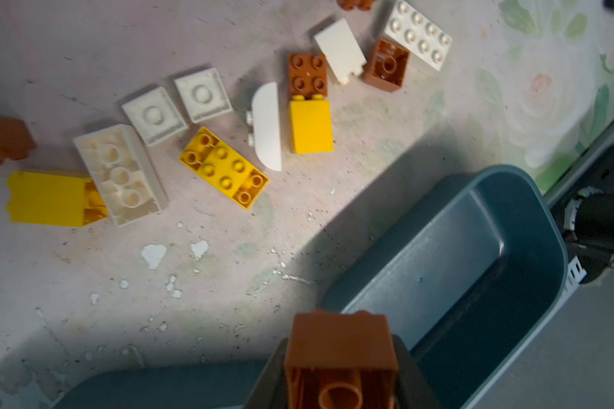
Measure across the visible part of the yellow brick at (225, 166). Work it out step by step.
Real size: about 3.1 cm
Edges: (212, 184), (236, 152)
Size in pixels = sqrt((236 - 212)^2 + (184 - 152)^2) = 40 px
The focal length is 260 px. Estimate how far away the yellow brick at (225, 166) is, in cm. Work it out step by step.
Depth = focal length * real size / size in pixels = 260 * 3.1 / 40 = 20.1 cm
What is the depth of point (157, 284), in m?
0.230
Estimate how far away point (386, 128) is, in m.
0.267
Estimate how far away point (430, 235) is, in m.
0.292
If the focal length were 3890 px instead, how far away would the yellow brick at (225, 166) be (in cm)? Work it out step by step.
Depth = focal length * real size / size in pixels = 3890 * 3.1 / 40 = 301.5 cm
